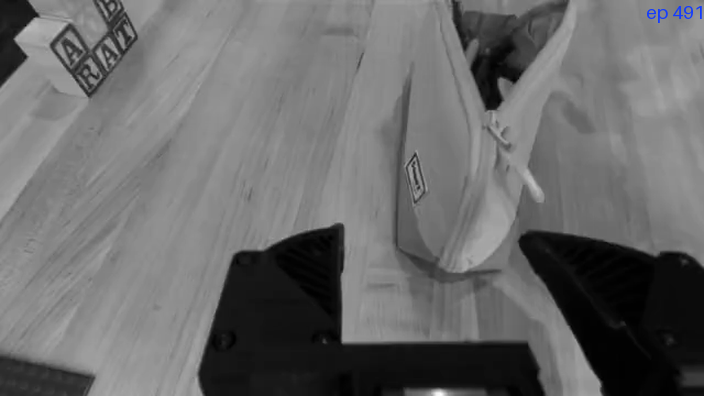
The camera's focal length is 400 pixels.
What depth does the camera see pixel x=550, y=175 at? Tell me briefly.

Roughly 12.7 in from the viewpoint.

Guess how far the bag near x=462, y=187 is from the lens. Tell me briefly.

Depth: 8.9 in.

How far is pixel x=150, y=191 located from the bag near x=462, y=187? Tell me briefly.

Around 9.2 in.

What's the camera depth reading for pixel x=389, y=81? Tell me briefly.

Estimated at 14.8 in.

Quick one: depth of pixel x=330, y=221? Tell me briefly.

It's about 11.8 in away.

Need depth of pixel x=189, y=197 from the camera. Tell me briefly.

Approximately 12.1 in.

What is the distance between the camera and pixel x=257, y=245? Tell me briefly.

Close to 11.4 in.

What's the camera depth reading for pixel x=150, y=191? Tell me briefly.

It's 12.2 in away.

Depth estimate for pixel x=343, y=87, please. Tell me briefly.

Approximately 14.6 in.

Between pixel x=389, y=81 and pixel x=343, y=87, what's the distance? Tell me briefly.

1.7 in

